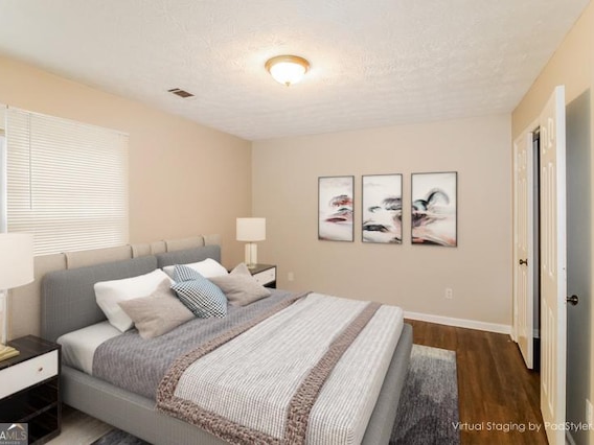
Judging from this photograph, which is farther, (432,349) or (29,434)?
(432,349)

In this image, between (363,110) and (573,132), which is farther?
(363,110)

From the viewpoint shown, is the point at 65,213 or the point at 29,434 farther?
the point at 65,213

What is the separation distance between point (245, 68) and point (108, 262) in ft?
6.59

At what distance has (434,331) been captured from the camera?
12.3 feet

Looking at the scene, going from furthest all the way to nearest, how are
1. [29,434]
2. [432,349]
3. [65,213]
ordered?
[432,349] → [65,213] → [29,434]

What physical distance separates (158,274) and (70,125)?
1.48 metres

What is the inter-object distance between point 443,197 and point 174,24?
3.36 meters

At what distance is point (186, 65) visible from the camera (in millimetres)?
2394

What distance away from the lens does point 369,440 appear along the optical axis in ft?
4.90

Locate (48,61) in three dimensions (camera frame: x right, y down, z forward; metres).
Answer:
(-1.84, -1.20, 2.35)

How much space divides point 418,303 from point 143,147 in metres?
3.77

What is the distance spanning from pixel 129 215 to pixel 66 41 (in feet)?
5.24

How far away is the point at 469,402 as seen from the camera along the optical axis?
2371mm

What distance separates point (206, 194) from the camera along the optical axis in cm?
418

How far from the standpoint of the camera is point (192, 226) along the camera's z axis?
3959mm

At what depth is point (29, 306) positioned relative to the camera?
2.27 metres

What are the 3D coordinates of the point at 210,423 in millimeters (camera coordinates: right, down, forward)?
(-428, 997, 1564)

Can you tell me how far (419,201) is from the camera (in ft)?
13.2

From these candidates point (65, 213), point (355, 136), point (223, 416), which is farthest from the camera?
point (355, 136)

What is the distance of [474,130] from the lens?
3731mm

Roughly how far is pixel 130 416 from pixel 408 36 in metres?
2.87

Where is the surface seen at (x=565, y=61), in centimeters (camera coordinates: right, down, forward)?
(173, -104, 203)
